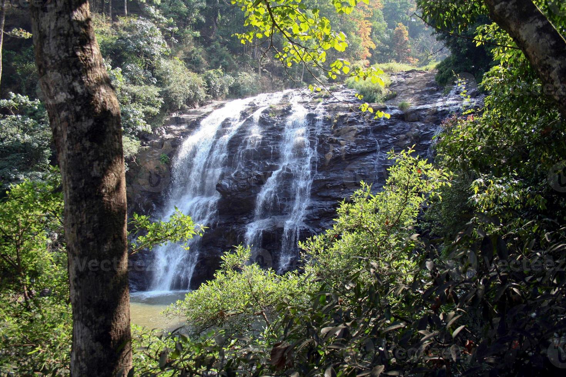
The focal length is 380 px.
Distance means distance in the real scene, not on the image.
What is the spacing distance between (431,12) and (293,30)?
2.26 m

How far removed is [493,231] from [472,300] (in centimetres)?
42

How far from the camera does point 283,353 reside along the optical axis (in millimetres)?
1430

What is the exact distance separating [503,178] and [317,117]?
12.6 meters

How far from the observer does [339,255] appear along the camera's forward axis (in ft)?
13.4

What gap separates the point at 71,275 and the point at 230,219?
1210 cm

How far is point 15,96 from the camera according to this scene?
15625 mm

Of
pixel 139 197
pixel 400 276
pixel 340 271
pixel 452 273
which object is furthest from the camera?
pixel 139 197

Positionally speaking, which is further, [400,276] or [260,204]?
[260,204]

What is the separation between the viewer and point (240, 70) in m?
29.7

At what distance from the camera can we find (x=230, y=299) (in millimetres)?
4035

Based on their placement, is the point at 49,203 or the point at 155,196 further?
the point at 155,196

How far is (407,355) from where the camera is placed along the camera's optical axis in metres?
1.38

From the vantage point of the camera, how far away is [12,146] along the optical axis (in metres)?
14.0

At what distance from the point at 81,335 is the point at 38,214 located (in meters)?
2.39

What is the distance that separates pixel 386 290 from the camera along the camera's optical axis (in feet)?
5.97

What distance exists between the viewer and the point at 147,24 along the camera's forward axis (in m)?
22.4

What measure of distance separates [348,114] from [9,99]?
15.4m

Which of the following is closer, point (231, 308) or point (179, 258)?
point (231, 308)

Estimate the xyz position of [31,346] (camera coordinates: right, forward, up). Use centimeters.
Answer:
(-183, 276, -115)

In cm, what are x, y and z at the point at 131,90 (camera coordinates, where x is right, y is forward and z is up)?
(-739, 1856, 476)

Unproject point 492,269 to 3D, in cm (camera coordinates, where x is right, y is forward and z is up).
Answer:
(83, 151, -32)

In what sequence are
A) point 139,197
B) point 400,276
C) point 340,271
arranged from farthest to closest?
1. point 139,197
2. point 340,271
3. point 400,276
